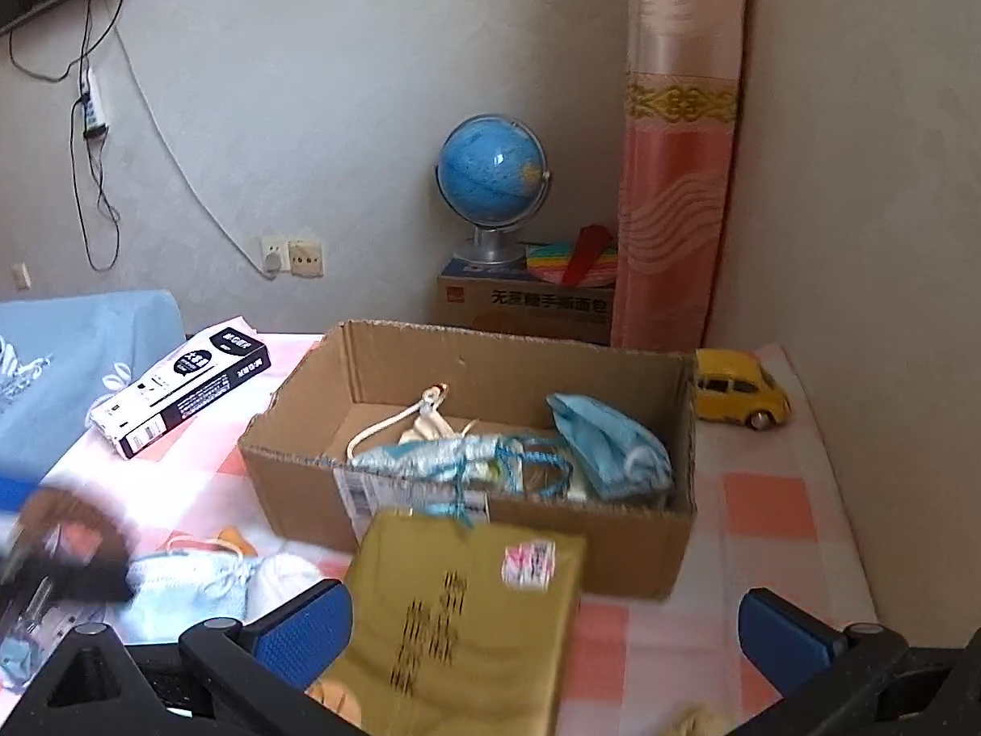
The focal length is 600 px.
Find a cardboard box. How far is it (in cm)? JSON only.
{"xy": [364, 372], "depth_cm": 39.6}
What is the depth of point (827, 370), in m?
0.414
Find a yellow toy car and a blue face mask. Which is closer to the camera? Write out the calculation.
Yellow toy car: at (736, 389), depth ≈ 40.3 cm
Blue face mask: at (624, 459), depth ≈ 29.3 cm
Compare the depths: 29.3 < 40.3
Closer to the camera: blue face mask
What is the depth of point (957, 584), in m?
0.223
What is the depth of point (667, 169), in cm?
73.5
